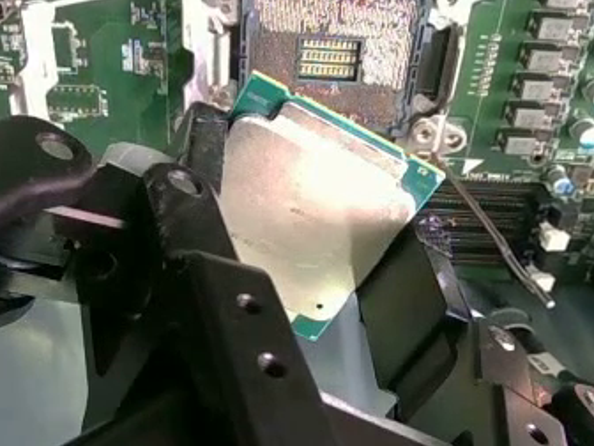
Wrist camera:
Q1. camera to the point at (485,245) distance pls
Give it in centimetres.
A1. 27.7 cm

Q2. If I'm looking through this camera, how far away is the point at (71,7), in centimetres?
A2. 22.1 cm

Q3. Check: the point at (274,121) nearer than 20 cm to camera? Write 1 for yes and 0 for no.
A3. 1

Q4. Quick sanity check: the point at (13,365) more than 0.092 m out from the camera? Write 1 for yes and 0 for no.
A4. 1

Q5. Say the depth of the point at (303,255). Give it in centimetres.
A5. 14.8 cm

